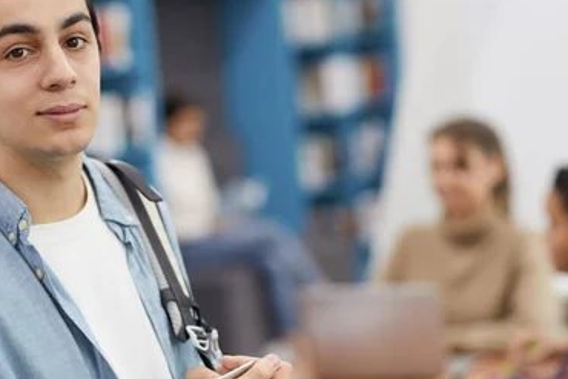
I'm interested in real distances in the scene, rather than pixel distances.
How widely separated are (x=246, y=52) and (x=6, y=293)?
290 inches

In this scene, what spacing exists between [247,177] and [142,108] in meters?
1.60

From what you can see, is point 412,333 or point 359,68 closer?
point 412,333

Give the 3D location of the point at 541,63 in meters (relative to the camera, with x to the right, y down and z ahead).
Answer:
(1.11, -0.54, 5.78)

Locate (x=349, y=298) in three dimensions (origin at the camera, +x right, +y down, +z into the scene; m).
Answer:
(0.17, 0.29, 3.55)

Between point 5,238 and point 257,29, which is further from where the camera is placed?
point 257,29

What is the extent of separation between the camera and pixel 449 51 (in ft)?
19.2

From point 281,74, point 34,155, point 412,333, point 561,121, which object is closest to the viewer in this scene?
point 34,155

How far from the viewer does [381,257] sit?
5.91m

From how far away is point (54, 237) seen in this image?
173 cm

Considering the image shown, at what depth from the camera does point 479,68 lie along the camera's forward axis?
5864mm

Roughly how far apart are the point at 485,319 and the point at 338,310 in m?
0.85

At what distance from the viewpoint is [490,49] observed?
587cm

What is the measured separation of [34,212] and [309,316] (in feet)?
6.40

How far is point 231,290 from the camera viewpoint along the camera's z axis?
6.96m

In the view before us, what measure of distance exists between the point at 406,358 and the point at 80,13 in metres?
2.11

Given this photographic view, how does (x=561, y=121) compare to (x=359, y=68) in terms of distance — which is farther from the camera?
(x=359, y=68)

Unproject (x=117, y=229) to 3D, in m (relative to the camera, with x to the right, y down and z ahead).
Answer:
(-0.22, 0.05, 1.79)

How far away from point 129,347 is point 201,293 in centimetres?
527

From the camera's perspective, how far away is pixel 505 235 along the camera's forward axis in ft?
14.2

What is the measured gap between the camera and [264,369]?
5.53 feet

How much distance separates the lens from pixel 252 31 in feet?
29.2

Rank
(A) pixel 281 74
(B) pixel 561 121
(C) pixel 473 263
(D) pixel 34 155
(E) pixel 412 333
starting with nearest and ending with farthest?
(D) pixel 34 155
(E) pixel 412 333
(C) pixel 473 263
(B) pixel 561 121
(A) pixel 281 74
